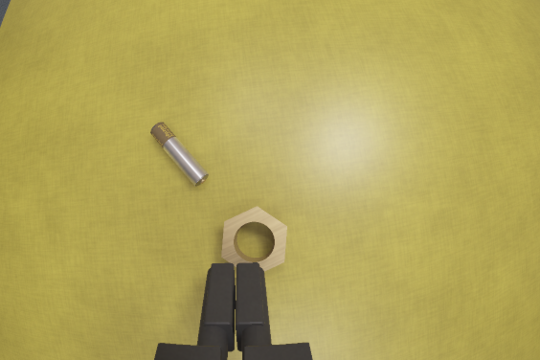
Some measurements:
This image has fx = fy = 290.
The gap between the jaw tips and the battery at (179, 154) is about 76 millimeters.
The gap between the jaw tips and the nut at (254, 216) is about 34 millimeters.
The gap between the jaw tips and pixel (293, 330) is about 61 millimeters.
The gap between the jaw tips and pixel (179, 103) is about 112 millimeters.
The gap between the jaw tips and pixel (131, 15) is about 204 millimeters.
